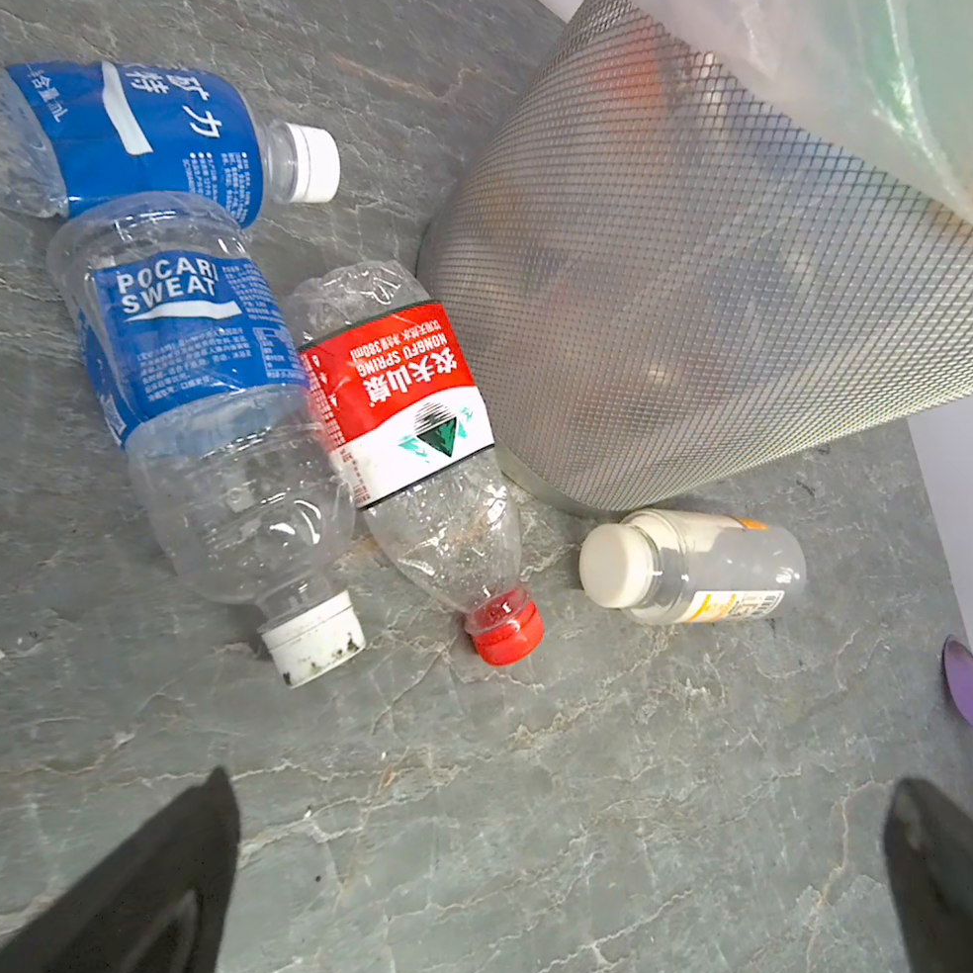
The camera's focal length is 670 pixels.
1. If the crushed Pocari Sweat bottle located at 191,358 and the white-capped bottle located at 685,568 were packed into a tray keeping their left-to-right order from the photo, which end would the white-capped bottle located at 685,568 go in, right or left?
right
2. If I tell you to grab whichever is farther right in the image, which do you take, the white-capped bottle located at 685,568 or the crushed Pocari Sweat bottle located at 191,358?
the white-capped bottle
